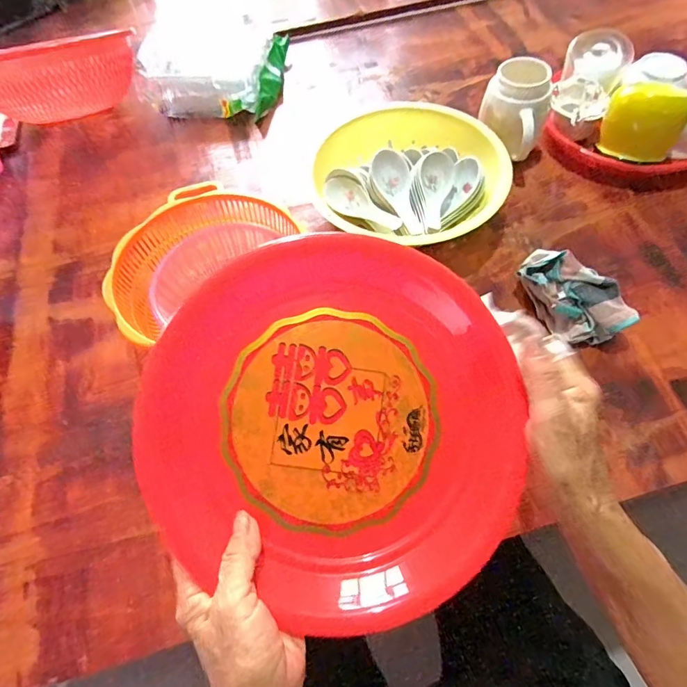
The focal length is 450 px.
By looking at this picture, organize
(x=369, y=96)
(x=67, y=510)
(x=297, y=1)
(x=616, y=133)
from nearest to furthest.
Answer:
1. (x=67, y=510)
2. (x=616, y=133)
3. (x=369, y=96)
4. (x=297, y=1)

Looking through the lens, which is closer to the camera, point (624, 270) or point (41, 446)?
point (41, 446)

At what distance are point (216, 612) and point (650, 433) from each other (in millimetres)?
424

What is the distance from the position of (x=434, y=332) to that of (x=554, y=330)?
0.242 metres

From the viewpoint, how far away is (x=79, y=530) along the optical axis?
1.436 feet

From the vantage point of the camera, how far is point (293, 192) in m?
0.668

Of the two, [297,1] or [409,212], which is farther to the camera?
[297,1]

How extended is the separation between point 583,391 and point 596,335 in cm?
21.9

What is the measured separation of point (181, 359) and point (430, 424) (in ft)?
0.593

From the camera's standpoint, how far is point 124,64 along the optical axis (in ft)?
2.366

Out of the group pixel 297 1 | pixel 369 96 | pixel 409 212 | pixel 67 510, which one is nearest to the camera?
pixel 67 510

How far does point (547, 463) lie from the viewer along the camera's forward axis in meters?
0.287

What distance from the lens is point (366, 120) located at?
62.6cm

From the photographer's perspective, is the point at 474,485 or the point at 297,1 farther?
the point at 297,1

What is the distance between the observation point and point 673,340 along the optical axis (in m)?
0.488

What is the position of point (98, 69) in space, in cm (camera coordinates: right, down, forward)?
(-38.4, -42.9, 70.9)

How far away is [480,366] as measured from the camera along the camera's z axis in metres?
0.321

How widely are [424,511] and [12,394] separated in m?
0.482

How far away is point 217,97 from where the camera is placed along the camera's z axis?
0.707 metres

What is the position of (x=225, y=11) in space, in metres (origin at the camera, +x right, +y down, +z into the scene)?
(-0.228, -0.643, 0.875)

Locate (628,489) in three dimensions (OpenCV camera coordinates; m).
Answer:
(0.269, 0.139, 0.428)

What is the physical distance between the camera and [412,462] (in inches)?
12.73

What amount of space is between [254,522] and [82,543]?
9.52 inches
